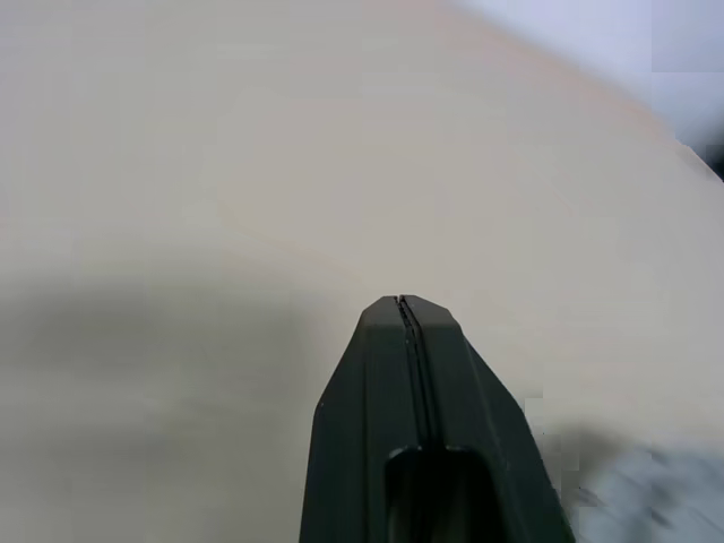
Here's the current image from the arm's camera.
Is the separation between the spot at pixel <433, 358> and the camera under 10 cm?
yes
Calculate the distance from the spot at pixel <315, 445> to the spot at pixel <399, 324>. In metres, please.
about 0.025 m
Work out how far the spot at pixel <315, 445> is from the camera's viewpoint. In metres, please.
about 0.061 m
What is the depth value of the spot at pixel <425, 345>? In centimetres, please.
about 7.0 cm
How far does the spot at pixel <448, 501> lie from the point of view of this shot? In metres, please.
about 0.061 m
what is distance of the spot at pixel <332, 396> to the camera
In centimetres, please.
about 6.7 cm
